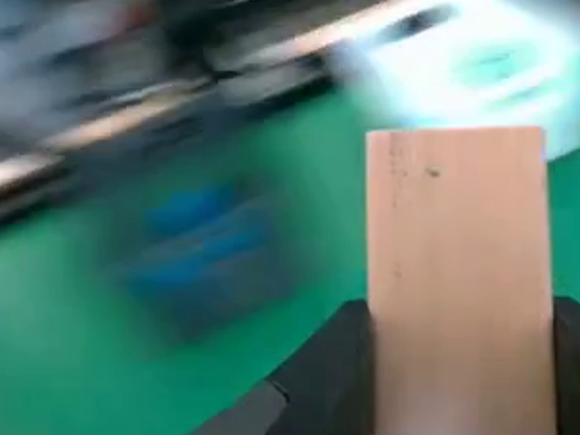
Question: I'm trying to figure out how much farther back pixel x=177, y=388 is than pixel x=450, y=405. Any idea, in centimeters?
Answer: 29.3 centimetres

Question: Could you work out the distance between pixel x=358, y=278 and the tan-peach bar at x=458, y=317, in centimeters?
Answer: 30.6 centimetres

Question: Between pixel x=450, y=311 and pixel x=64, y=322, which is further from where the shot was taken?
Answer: Pixel x=64, y=322

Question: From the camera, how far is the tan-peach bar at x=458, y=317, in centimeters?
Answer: 9.0 centimetres

